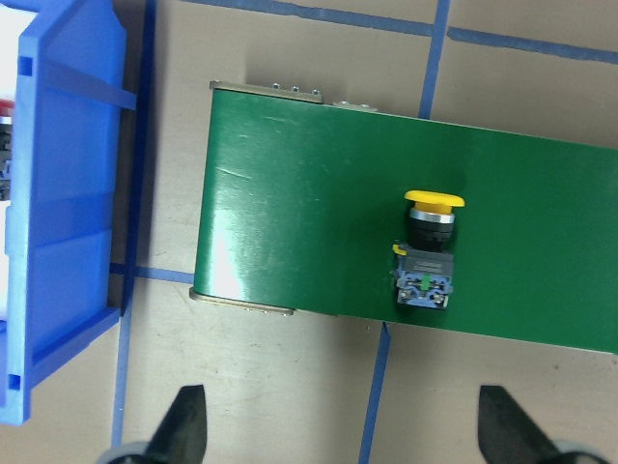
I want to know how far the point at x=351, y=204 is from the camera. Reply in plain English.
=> The z-distance from the camera to the point at x=351, y=204 is 32.8 cm.
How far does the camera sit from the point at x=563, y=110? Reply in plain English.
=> The camera is separated from the point at x=563, y=110 by 37.9 cm.
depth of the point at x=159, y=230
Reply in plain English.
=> The camera sees the point at x=159, y=230 at a depth of 40.4 cm.
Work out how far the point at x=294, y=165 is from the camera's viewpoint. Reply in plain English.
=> The camera sees the point at x=294, y=165 at a depth of 32.4 cm.
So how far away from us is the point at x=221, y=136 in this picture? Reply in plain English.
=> The range from the camera to the point at x=221, y=136 is 32.1 cm.
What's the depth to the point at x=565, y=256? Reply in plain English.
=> Relative to the camera, the point at x=565, y=256 sits at a depth of 33.1 cm.
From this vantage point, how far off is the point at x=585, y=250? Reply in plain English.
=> The point at x=585, y=250 appears at a camera distance of 33.0 cm.
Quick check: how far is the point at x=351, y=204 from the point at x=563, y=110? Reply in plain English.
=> The straight-line distance between the point at x=351, y=204 and the point at x=563, y=110 is 20.8 cm.
